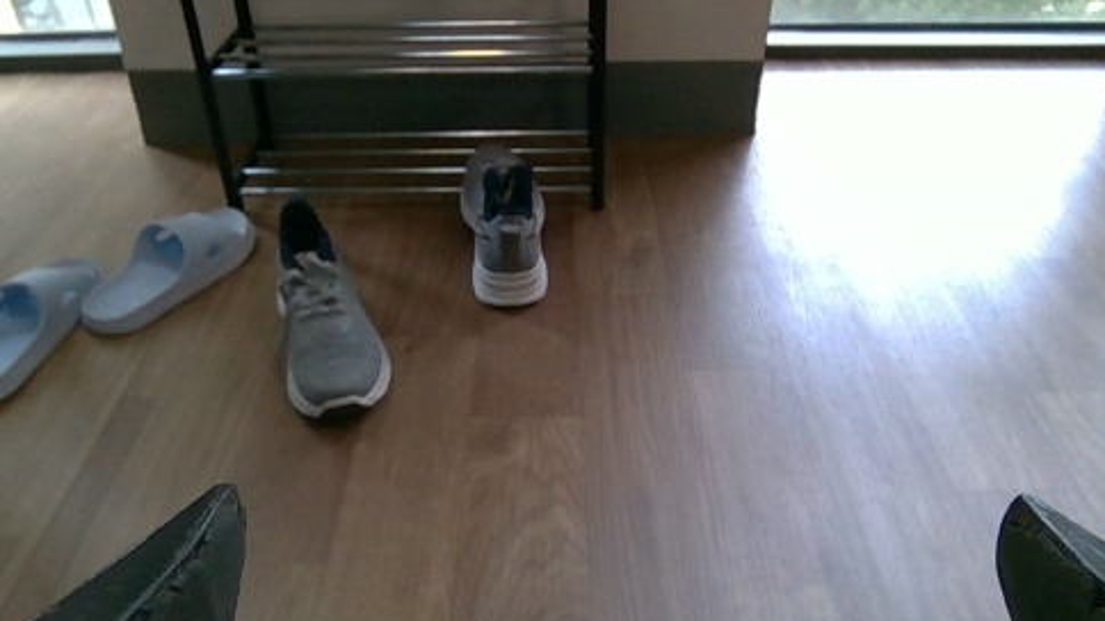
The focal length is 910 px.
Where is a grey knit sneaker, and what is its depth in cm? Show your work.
Pixel: (505, 213)
Endpoints: (473, 230), (545, 218)
Span in the image = √((545 - 473)² + (230 - 218)²) = 73 px
True span ≈ 8.7 cm
Depth = focal length × true span / span in the image = 910 × 8.7 / 73 = 108.5 cm
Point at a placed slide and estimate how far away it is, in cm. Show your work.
Pixel: (186, 252)
Endpoints: (82, 316), (242, 215)
Span in the image = √((242 - 82)² + (316 - 215)²) = 189 px
True span ≈ 23.3 cm
Depth = focal length × true span / span in the image = 910 × 23.3 / 189 = 112.2 cm
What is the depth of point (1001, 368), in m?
0.96
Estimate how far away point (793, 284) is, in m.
1.09
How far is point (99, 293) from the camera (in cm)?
106.4
